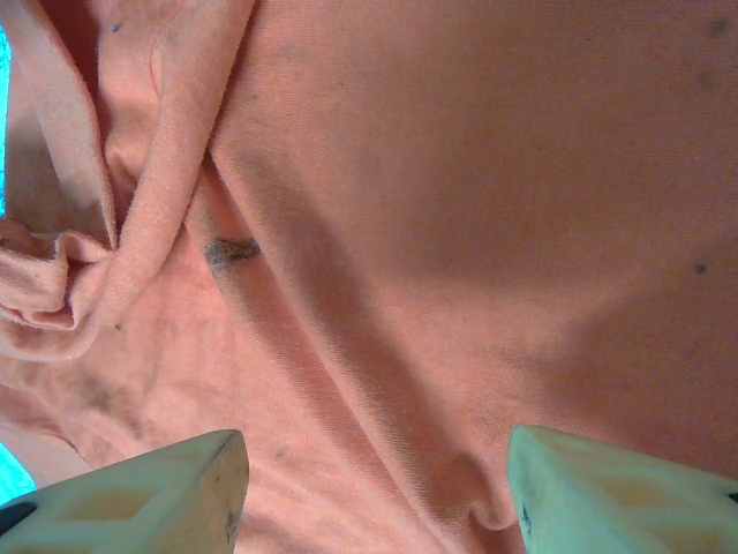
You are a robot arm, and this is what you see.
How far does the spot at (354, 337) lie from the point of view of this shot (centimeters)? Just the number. 13.3
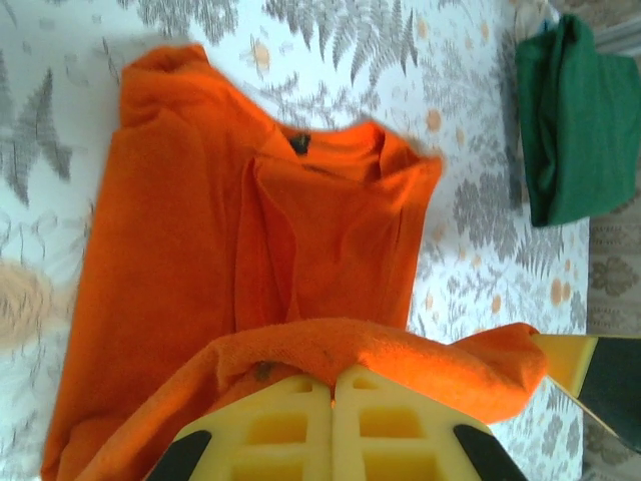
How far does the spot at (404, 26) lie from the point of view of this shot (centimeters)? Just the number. 33.2
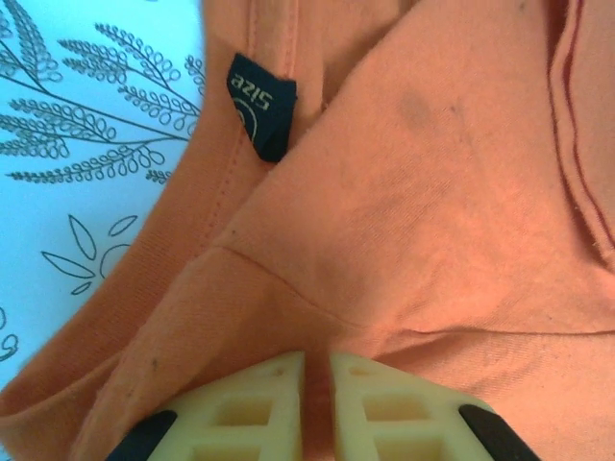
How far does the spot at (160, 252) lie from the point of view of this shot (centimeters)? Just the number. 8.3
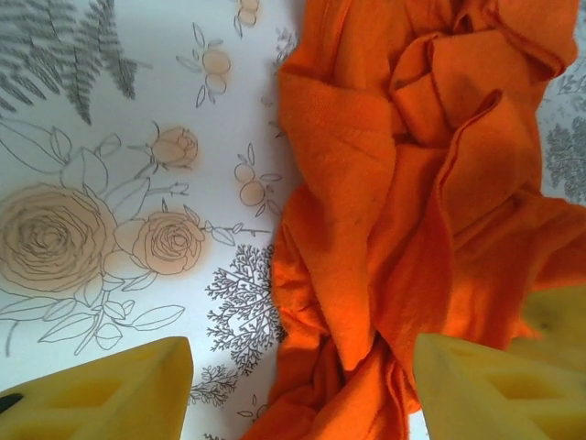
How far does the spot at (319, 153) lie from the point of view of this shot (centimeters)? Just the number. 14.8
